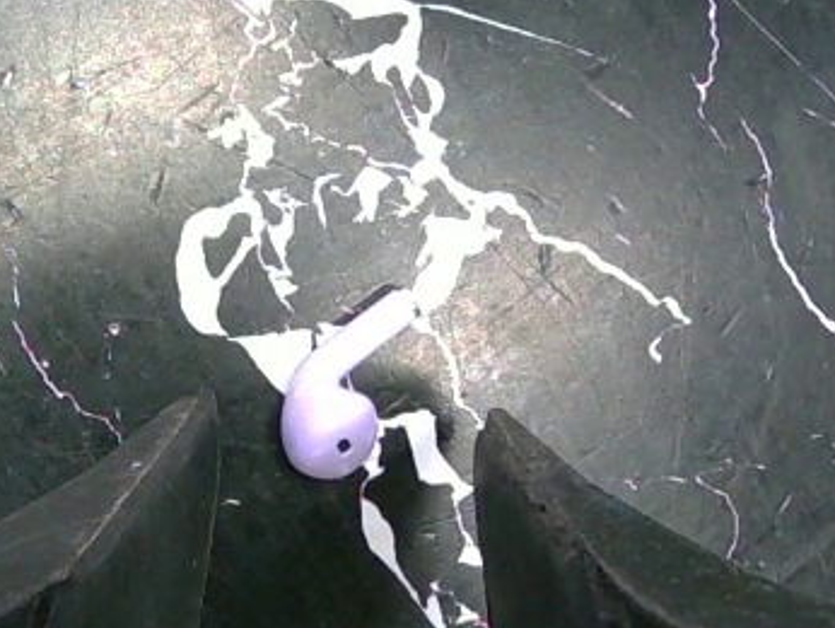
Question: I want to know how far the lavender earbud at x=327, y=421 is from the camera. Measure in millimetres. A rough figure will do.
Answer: 150 millimetres

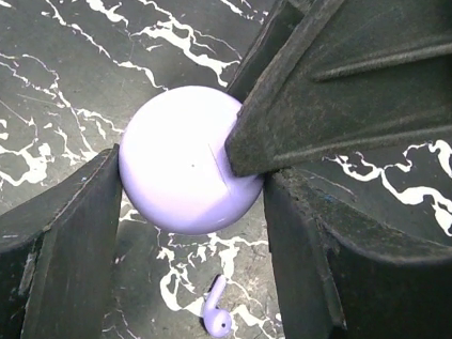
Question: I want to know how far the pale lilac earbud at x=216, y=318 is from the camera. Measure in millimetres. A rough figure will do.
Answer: 237 millimetres

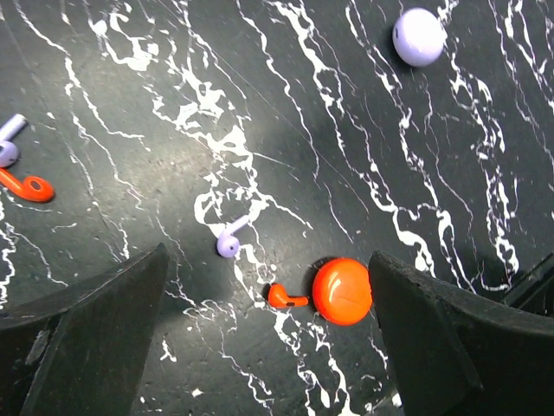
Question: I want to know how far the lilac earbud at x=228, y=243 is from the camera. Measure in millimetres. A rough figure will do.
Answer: 229 millimetres

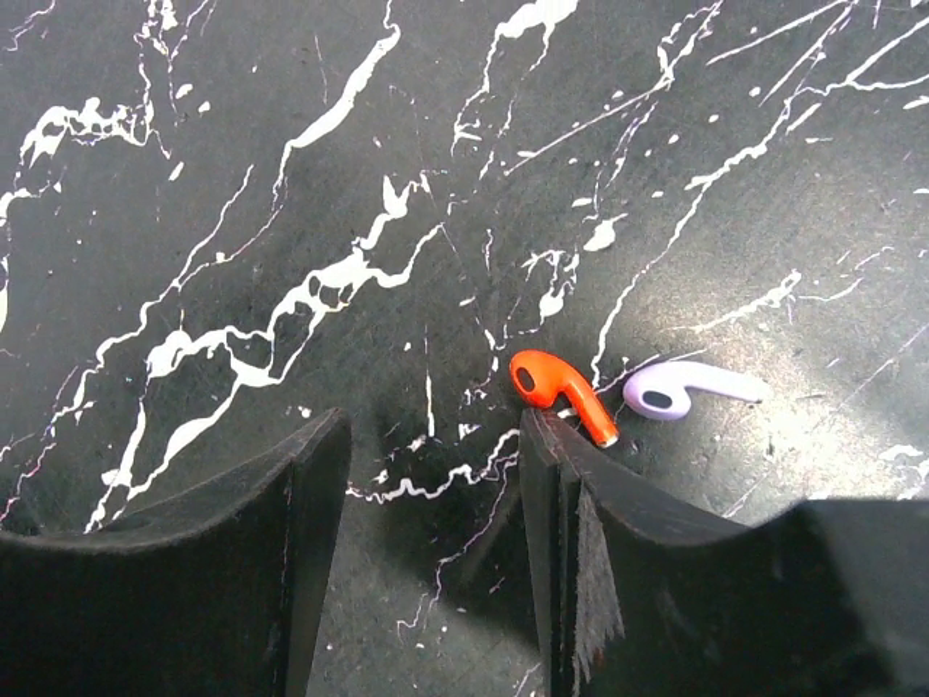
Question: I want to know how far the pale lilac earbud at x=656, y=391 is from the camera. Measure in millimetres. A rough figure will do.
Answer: 131 millimetres

